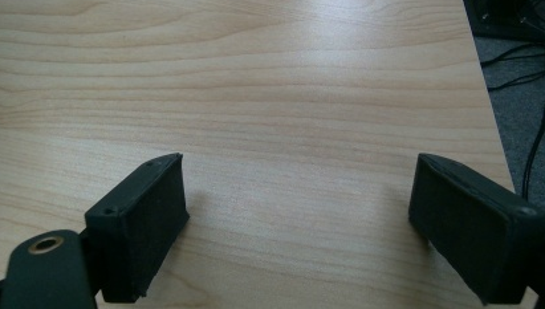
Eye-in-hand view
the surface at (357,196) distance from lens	11 cm
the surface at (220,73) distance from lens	14 cm
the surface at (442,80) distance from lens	13 cm
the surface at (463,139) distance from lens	12 cm
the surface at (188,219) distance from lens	10 cm
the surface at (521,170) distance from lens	89 cm
